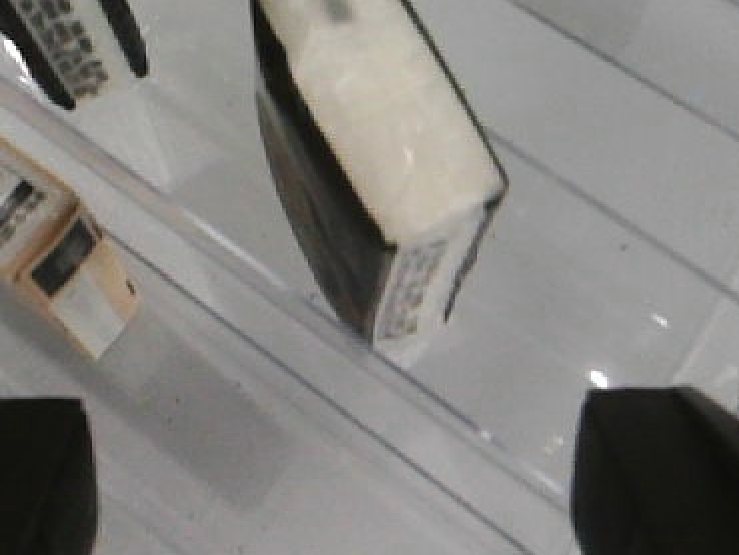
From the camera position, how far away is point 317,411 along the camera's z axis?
29.1 centimetres

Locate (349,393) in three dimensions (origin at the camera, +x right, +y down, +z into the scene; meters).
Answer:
(-0.006, 0.034, 0.293)

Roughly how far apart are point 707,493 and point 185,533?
0.207 meters

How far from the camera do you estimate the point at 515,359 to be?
30.1cm

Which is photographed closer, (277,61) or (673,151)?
(277,61)

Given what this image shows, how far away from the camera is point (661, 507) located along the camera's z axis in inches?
3.71

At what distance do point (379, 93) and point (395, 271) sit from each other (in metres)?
0.029

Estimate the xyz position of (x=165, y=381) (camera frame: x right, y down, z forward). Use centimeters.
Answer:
(-6.0, 3.1, 29.1)

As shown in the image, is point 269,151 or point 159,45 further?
point 159,45

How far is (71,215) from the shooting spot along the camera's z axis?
0.212 m

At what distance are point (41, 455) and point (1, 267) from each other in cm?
11.9

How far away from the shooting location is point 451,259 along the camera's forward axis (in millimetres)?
173

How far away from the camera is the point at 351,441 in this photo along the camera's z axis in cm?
29.0

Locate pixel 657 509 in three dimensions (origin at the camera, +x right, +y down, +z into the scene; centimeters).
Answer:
(2.6, 2.1, 9.4)

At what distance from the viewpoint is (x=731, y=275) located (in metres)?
0.315

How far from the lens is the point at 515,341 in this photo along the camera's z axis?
302 millimetres

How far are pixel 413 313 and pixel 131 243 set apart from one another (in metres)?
0.129

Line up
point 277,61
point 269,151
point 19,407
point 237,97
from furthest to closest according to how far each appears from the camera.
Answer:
point 237,97 > point 269,151 > point 277,61 > point 19,407

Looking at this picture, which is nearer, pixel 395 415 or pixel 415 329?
pixel 415 329

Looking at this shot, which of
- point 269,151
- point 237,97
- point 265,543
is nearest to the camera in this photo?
point 269,151

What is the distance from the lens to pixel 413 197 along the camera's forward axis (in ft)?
0.499

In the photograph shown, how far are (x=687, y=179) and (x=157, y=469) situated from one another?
0.189 meters
